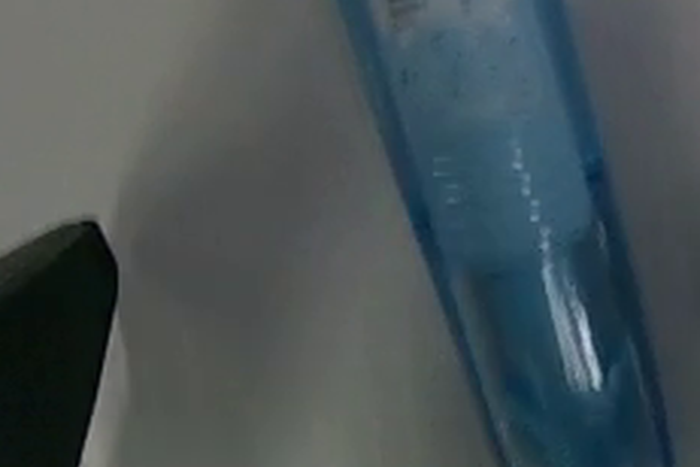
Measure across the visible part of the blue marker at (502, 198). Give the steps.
Physical size ≈ 2.4 cm
Endpoints: (413, 224), (605, 170)
Size in the image = sqrt((605 - 413)^2 + (224 - 170)^2) = 199 px
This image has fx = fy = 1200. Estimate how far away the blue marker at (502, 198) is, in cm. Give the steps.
Depth = focal length * physical size / size in the image = 1200 * 2.4 / 199 = 14.5 cm
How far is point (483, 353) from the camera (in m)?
0.143
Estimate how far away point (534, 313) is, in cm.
14.0
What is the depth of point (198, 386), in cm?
15.6
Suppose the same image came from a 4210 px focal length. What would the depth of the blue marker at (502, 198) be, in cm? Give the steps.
Depth = focal length * physical size / size in the image = 4210 * 2.4 / 199 = 50.8 cm
